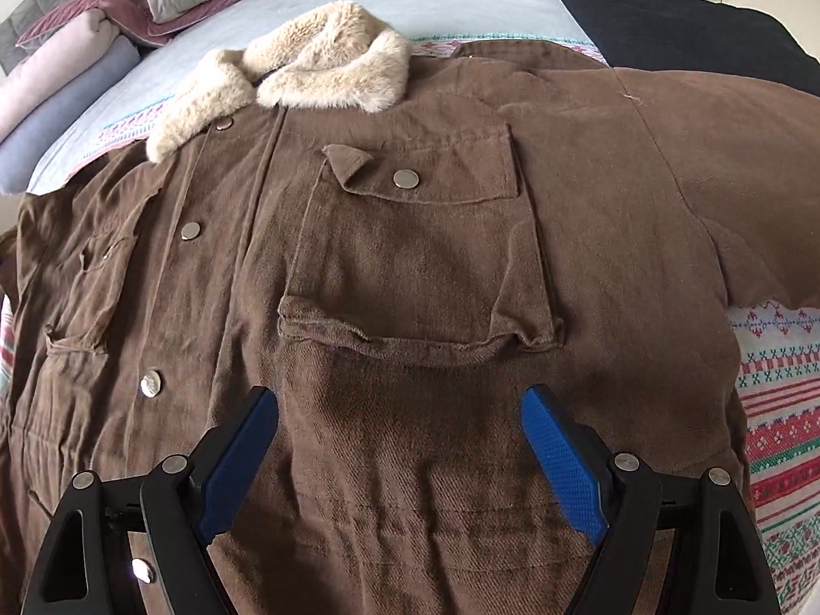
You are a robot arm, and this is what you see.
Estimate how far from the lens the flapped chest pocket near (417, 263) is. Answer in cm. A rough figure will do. about 15 cm
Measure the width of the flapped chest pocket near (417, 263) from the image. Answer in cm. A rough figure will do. about 11 cm
